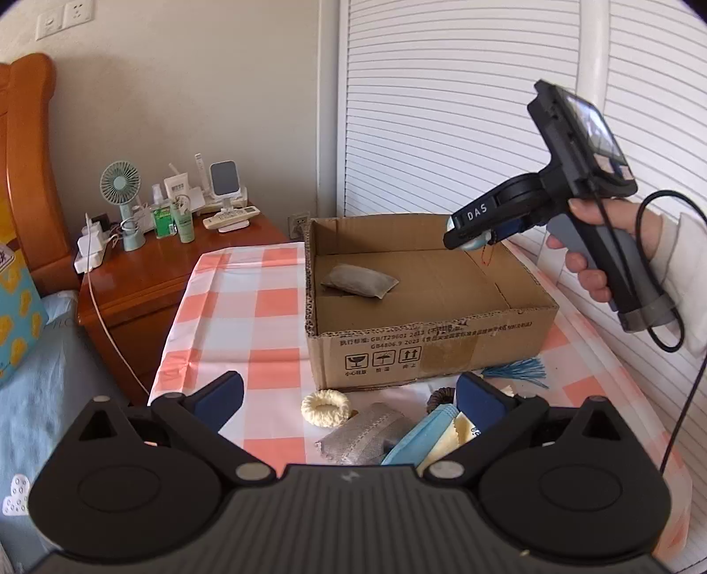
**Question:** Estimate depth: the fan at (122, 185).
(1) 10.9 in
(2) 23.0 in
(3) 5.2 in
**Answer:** (2) 23.0 in

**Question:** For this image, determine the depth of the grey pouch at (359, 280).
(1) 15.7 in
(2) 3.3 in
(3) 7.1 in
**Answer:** (1) 15.7 in

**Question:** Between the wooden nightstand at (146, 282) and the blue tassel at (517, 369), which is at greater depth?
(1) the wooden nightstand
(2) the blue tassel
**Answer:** (1) the wooden nightstand

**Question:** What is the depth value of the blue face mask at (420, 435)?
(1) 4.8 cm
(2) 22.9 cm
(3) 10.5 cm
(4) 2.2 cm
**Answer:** (2) 22.9 cm

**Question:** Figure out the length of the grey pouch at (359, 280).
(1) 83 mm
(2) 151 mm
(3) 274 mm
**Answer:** (1) 83 mm

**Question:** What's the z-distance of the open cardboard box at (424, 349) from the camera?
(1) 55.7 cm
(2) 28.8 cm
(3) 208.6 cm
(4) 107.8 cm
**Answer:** (2) 28.8 cm

